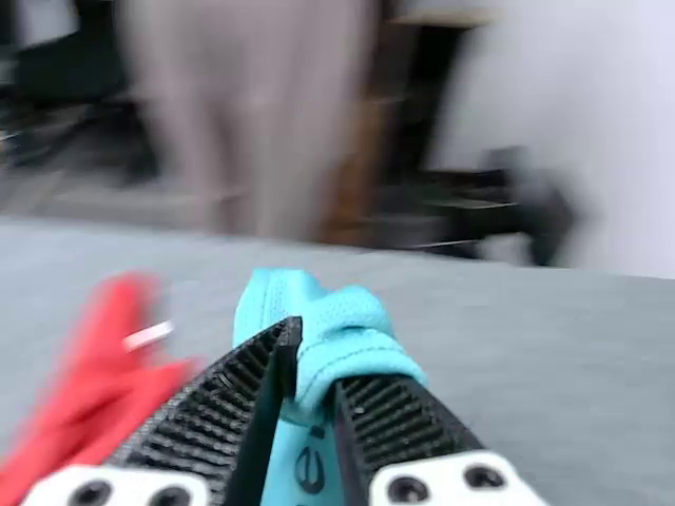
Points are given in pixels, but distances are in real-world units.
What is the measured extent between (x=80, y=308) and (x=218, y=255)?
0.165 metres

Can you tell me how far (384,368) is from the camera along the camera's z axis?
0.107 meters

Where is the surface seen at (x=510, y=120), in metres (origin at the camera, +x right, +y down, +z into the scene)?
(0.492, -0.337, 1.277)

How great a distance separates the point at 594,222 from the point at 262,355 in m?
1.070

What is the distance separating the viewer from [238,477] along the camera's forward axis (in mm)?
83

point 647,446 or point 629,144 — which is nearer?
point 647,446

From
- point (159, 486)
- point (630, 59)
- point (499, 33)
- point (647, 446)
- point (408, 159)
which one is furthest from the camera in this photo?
point (408, 159)

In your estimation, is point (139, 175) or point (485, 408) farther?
point (139, 175)

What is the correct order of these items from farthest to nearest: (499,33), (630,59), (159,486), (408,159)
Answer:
1. (408,159)
2. (499,33)
3. (630,59)
4. (159,486)

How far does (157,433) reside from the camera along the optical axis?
8.7 centimetres

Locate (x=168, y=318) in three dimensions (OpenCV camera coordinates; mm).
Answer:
(-172, 78, 526)

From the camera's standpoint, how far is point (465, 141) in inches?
58.45

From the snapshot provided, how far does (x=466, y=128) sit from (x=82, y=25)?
1.270 m

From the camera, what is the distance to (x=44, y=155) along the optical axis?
204.8 centimetres

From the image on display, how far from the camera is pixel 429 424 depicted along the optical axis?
0.298 feet

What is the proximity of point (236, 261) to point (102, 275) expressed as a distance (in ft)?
0.516

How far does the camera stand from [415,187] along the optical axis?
1.815 meters

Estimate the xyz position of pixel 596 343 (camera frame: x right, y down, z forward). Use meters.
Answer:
(0.291, 0.103, 0.517)

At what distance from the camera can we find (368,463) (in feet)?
0.268

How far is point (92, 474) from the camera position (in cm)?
7.3

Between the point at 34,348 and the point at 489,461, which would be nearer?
the point at 489,461

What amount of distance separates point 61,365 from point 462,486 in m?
0.503

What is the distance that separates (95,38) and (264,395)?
1788 mm
